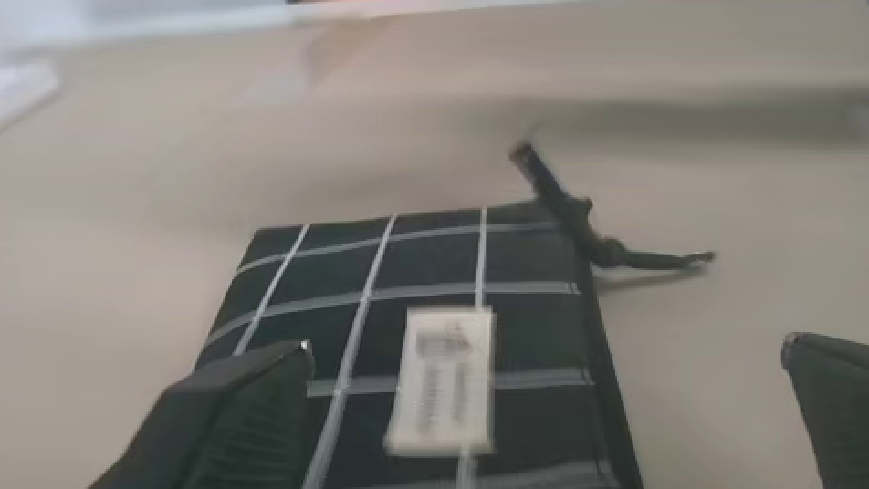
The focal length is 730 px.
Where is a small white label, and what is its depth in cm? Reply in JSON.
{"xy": [440, 416], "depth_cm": 18.4}
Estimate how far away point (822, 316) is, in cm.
20.8
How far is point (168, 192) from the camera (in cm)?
36.1
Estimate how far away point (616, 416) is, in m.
0.183
